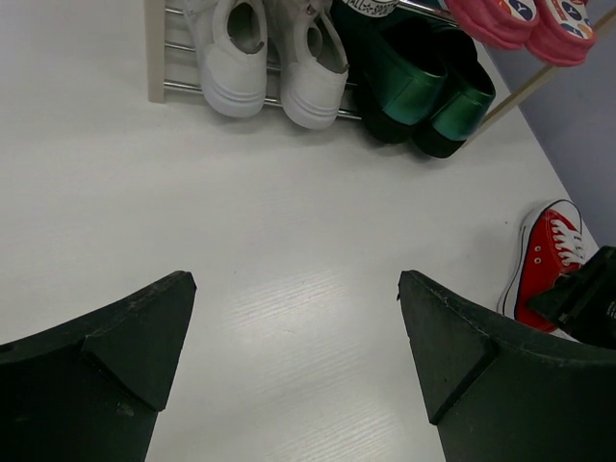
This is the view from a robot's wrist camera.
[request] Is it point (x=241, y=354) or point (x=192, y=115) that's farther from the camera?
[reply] Point (x=192, y=115).
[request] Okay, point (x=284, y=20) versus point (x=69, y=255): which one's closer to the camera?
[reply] Pretty sure it's point (x=69, y=255).
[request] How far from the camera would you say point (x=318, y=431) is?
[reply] Close to 365mm.
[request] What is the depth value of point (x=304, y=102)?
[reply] About 426mm from the camera.
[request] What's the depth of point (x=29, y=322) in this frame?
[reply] Its depth is about 313mm.
